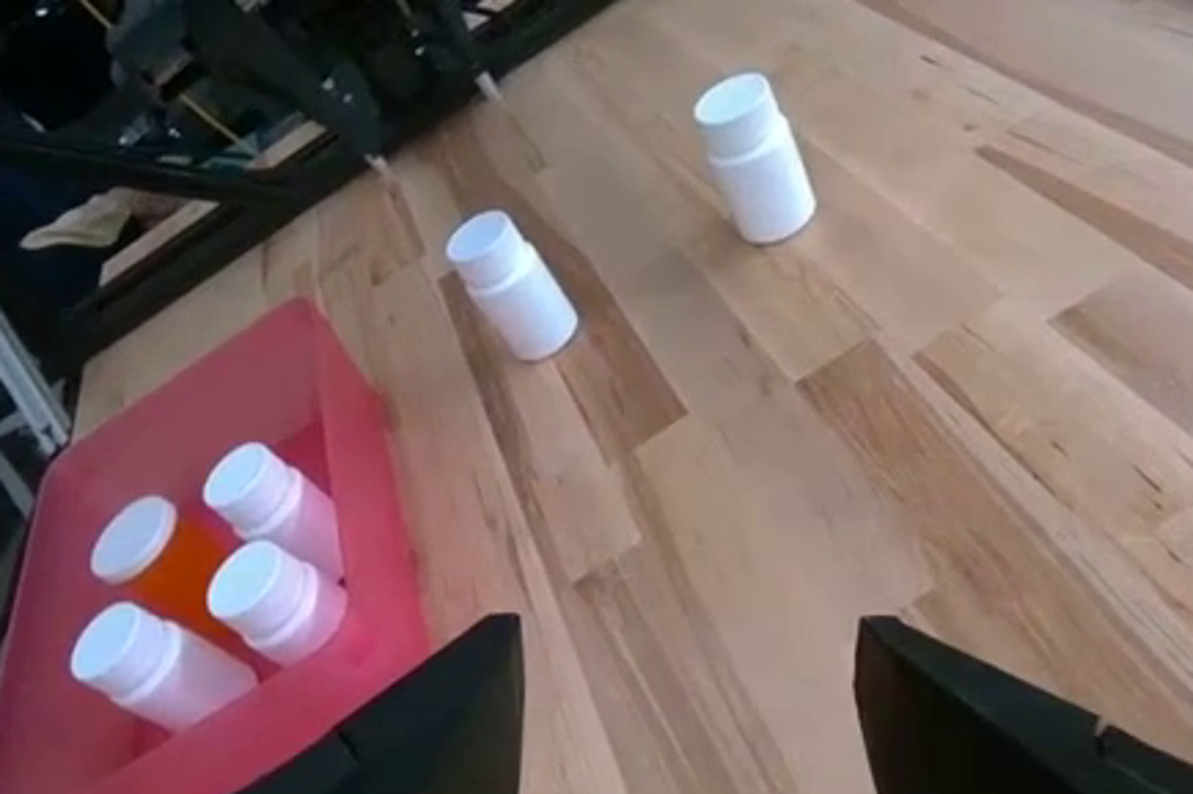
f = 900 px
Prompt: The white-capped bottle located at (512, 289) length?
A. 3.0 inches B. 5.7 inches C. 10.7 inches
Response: A. 3.0 inches

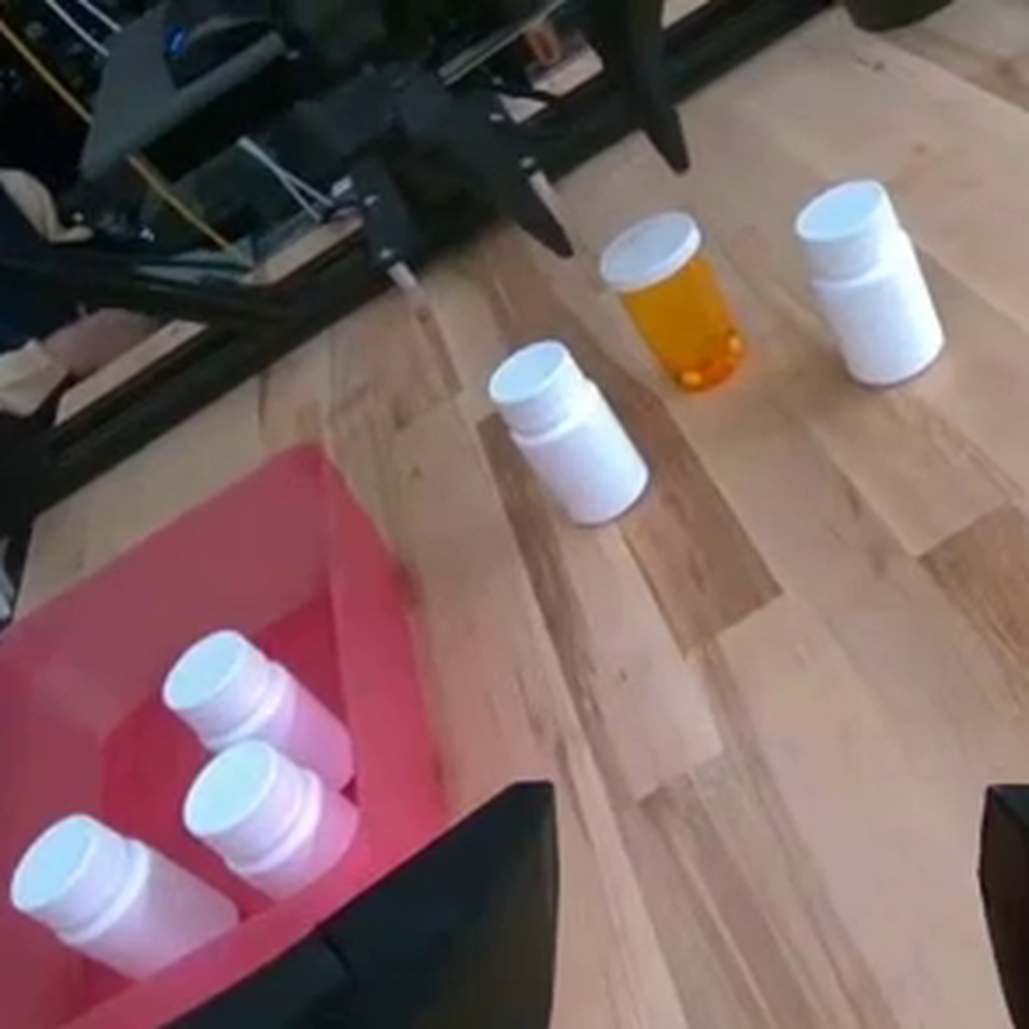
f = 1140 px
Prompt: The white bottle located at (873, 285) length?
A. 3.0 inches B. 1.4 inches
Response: A. 3.0 inches

